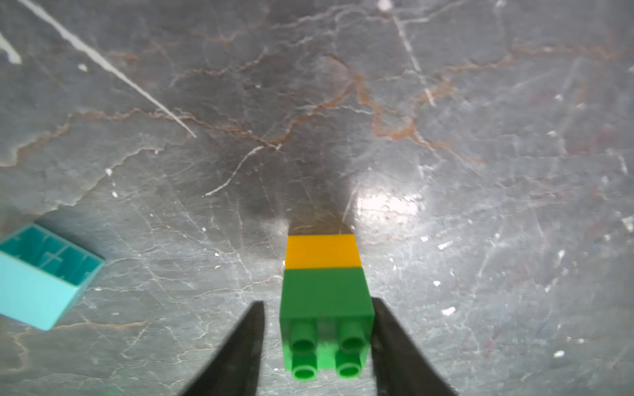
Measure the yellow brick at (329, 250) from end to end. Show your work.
Physical span ~ 3.1 cm
Edge pixels: (286, 252), (357, 250)
Apparent span = sqrt((357 - 286)**2 + (252 - 250)**2) = 71 px
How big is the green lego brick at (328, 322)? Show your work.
Physical span ~ 3.2 cm
Edge pixels: (280, 325), (373, 321)
Apparent span = sqrt((373 - 280)**2 + (325 - 321)**2) = 93 px
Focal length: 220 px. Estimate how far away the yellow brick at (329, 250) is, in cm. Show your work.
Depth = focal length * physical span / apparent span = 220 * 3.1 / 71 = 9.6 cm
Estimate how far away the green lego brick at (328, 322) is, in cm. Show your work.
Depth = focal length * physical span / apparent span = 220 * 3.2 / 93 = 7.6 cm
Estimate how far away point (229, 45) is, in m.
0.07
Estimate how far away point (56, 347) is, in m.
0.14
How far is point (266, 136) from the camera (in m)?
0.08
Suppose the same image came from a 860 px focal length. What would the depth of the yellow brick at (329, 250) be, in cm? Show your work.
Depth = focal length * physical span / apparent span = 860 * 3.1 / 71 = 37.5 cm
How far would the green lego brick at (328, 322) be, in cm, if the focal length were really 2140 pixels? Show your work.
Depth = focal length * physical span / apparent span = 2140 * 3.2 / 93 = 73.6 cm
